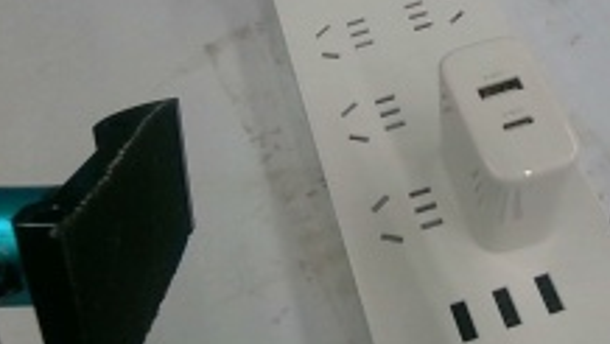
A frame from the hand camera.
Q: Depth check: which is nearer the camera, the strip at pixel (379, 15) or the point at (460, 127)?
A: the point at (460, 127)
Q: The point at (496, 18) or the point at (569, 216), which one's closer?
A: the point at (569, 216)
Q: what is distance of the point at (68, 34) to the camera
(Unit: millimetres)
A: 326 millimetres
